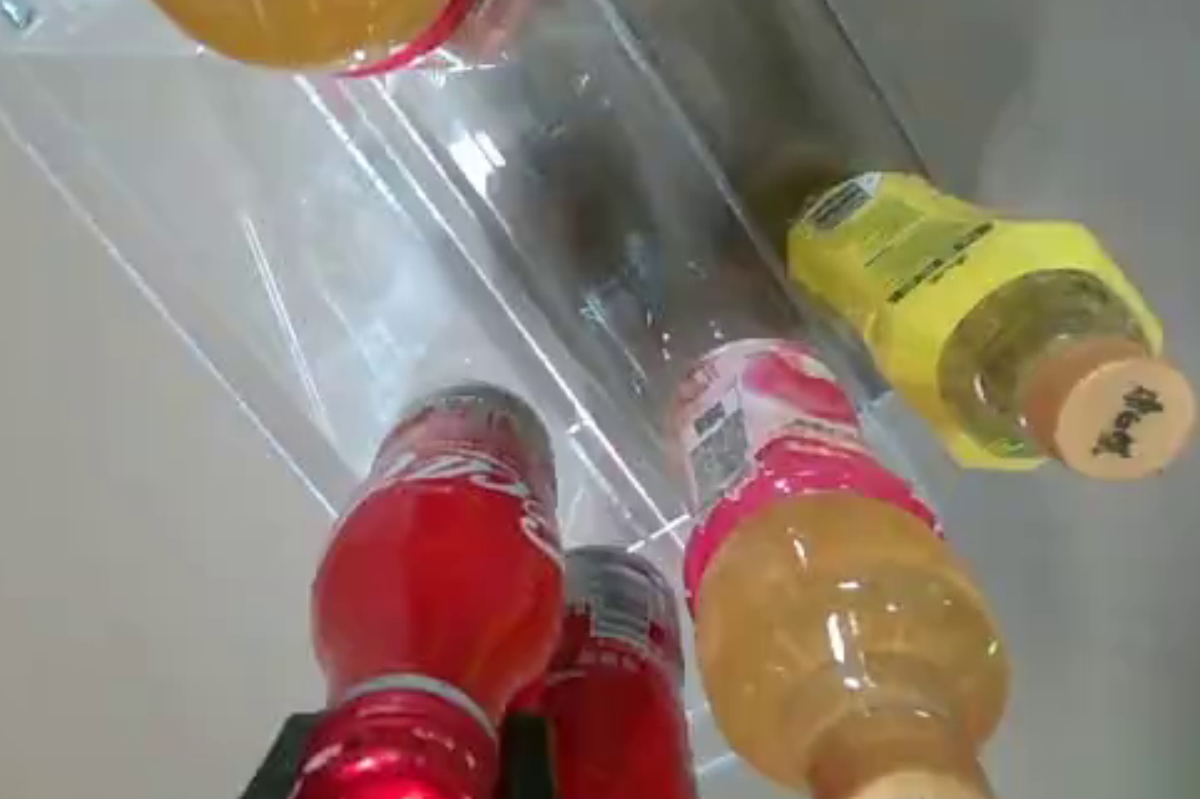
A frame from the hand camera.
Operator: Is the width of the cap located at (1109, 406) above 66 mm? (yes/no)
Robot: No
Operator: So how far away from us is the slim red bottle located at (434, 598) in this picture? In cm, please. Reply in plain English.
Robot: From the viewpoint of this photo, the slim red bottle located at (434, 598) is 16.2 cm away.
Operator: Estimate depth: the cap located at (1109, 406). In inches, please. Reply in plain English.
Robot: The distance between the lens and the cap located at (1109, 406) is 8.2 in.
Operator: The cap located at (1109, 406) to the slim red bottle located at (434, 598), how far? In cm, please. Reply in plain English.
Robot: The distance from the cap located at (1109, 406) to the slim red bottle located at (434, 598) is 15.6 cm.
